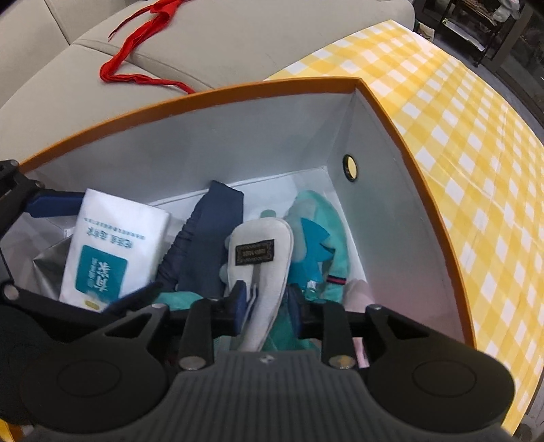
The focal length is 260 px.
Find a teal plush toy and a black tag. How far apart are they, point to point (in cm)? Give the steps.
Teal plush toy: at (316, 245), depth ≈ 18.6 cm
Black tag: at (262, 258), depth ≈ 16.7 cm
Difference across the image ≈ 4.0 cm
Depth difference = 18.6 - 16.7 = 1.9 cm
Total distance = sqrt(difference across the image^2 + depth difference^2) = sqrt(4.0^2 + 1.9^2) = 4.4 cm
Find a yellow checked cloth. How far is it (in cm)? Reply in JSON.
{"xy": [476, 143], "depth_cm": 28.5}
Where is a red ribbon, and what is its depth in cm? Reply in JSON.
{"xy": [111, 69], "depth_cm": 29.0}
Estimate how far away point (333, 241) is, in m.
0.194
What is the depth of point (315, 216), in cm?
20.6
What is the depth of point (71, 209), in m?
0.141
